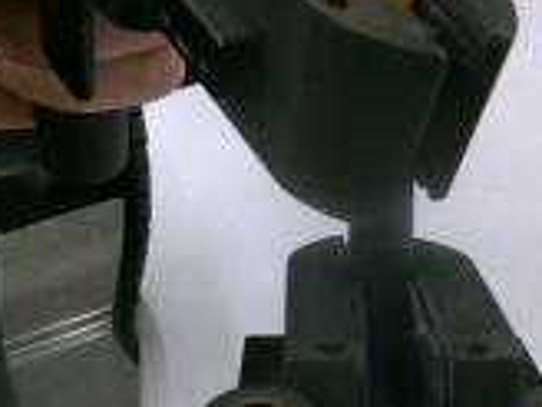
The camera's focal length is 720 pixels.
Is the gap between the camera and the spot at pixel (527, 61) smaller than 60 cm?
yes
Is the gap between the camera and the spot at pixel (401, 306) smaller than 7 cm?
no
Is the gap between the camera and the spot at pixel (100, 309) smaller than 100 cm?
no
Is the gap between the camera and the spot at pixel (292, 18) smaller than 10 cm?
yes
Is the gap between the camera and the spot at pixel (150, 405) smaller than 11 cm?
no
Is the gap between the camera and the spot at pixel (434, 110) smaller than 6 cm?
no
